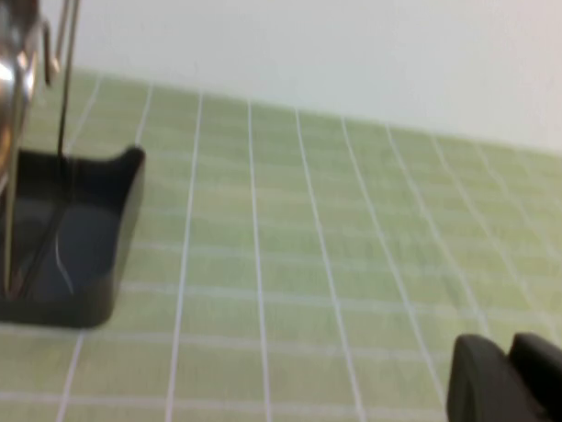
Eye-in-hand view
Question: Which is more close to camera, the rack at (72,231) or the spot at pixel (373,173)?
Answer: Checking the rack at (72,231) against the spot at pixel (373,173), the one with less depth is the rack at (72,231).

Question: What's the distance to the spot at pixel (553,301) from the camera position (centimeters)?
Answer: From where the picture was taken, the spot at pixel (553,301) is about 43.9 centimeters away.

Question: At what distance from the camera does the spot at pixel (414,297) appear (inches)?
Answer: The depth of the spot at pixel (414,297) is 16.0 inches.

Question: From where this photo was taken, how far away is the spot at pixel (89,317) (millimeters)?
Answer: Measured from the camera, the spot at pixel (89,317) is 314 millimeters away.

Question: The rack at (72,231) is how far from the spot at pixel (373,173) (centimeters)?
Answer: Straight-line distance, the spot at pixel (373,173) to the rack at (72,231): 28.8 centimeters.

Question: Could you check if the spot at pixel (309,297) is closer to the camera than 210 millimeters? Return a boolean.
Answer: False

